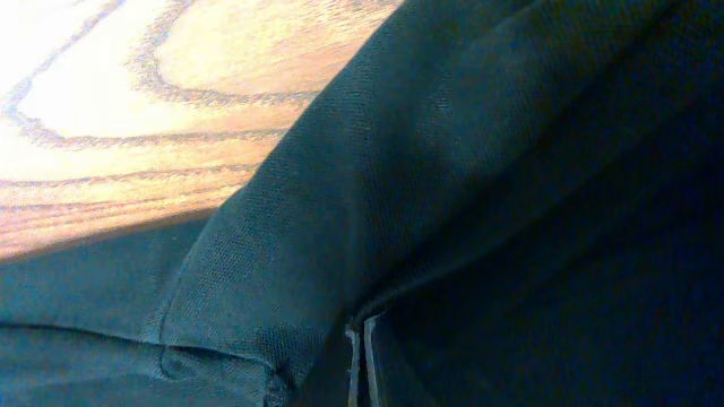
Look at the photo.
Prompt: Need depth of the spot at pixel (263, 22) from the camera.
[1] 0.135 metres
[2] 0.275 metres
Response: [1]

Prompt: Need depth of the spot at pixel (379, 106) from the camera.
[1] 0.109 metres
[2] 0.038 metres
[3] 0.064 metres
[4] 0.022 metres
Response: [1]

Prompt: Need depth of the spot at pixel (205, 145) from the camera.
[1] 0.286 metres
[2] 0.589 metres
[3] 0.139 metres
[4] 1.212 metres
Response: [3]

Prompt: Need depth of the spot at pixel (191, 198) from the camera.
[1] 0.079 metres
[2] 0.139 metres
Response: [2]

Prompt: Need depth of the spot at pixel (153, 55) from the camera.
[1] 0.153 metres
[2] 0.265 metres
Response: [1]

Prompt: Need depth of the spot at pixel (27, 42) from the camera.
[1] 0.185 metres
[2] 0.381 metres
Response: [1]

